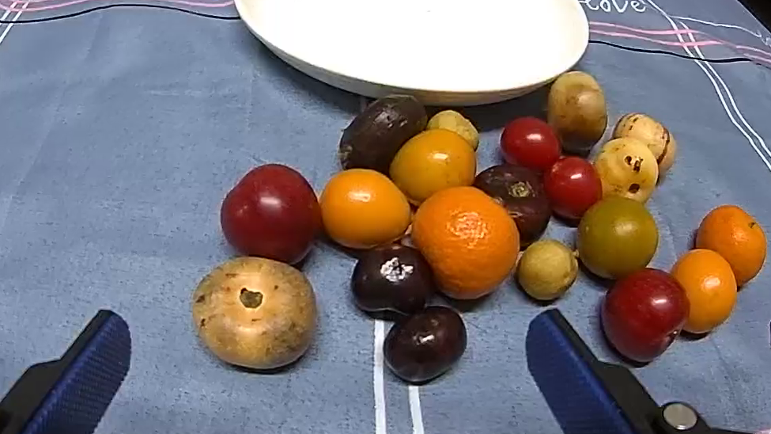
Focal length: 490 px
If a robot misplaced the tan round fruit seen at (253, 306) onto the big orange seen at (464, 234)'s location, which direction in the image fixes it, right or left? Left.
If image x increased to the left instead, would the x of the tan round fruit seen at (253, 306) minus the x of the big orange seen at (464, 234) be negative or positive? Positive.
